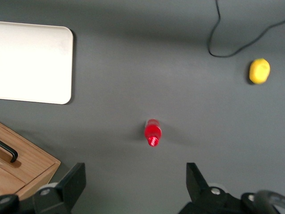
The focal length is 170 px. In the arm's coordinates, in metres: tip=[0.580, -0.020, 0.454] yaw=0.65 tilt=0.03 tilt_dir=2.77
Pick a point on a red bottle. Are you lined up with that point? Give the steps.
Red bottle: at (153, 132)
Where the gripper would land: (144, 108)
Gap right in the image ~ 0.026 m
Gap up in the image ~ -0.049 m
Image right, in the arm's axes = (cos(yaw), sin(yaw)) = (cos(0.65), sin(0.65)) = (0.796, 0.605)
Image up, in the arm's axes = (-sin(yaw), cos(yaw)) = (-0.605, 0.796)
Move = gap right * image right + gap up * image up = 0.026 * (0.796, 0.605) + (-0.049) * (-0.605, 0.796) = (0.050, -0.023) m
Goal = tip + move = (0.580, -0.020) + (0.050, -0.023) = (0.630, -0.043) m
Length of the move = sqrt(0.050**2 + (-0.023)**2) = 0.055 m
Lined up (within 0.02 m)? 0.055 >= 0.02, so no
